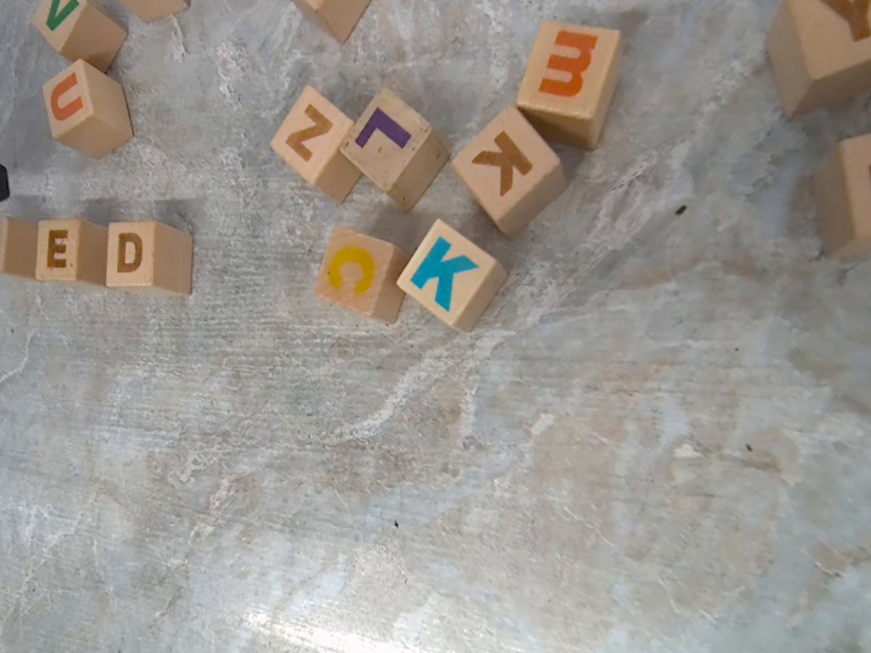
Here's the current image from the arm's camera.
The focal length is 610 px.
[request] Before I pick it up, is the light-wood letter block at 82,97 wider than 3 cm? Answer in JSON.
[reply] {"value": true}
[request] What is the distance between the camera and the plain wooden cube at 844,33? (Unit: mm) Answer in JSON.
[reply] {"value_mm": 189}
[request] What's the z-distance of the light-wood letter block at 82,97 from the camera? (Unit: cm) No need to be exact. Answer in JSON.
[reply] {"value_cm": 31}
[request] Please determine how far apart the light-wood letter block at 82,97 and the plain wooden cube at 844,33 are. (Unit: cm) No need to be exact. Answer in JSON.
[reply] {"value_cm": 32}
